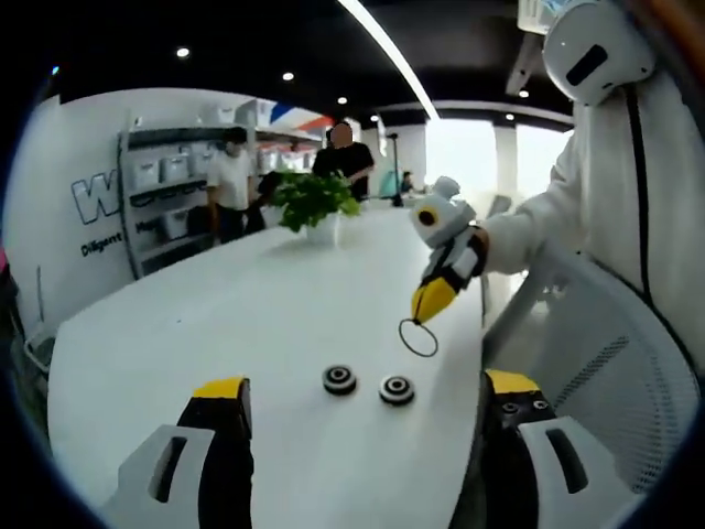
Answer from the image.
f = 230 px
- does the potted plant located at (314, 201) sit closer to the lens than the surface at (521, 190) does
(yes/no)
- yes
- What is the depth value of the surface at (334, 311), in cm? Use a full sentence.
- Along the camera's viewing axis, the surface at (334, 311) is 46.0 centimetres out.
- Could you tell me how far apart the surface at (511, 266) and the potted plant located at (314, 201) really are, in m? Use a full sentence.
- The vector from the surface at (511, 266) to the potted plant located at (314, 201) has a length of 0.699 metres.
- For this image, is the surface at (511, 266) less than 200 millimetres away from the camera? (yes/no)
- no
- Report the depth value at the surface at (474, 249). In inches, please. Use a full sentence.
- The distance between the lens and the surface at (474, 249) is 9.6 inches.
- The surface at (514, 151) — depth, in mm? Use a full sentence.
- Looking through the camera, the surface at (514, 151) is about 3743 millimetres away.
